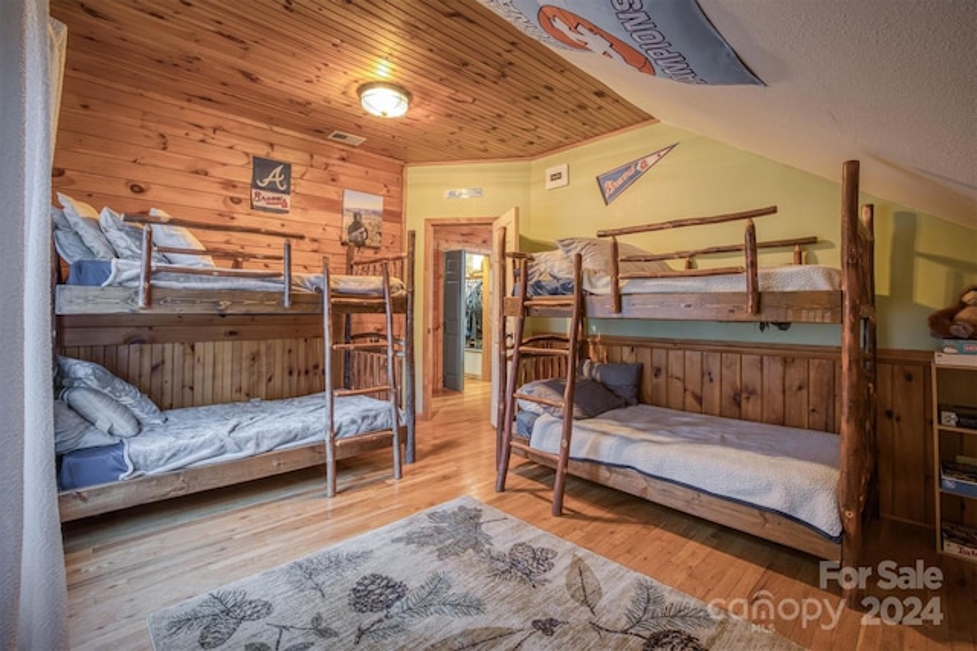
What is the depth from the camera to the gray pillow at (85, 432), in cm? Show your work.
Edge pixels: (54, 441), (120, 441)
Real span parallel to the image plane ≈ 33.1 cm
Span in the image = 120 − 54 = 66 px
Focal length ≈ 440 px
Distance from the camera = focal length × real span / span in the image = 440 × 33.1 / 66 = 220.7 cm
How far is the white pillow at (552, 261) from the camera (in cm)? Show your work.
Edge pixels: (529, 263), (573, 263)
Real span parallel to the image plane ≈ 28.9 cm
Span in the image = 573 − 529 = 44 px
Distance from the camera = focal length × real span / span in the image = 440 × 28.9 / 44 = 289.0 cm
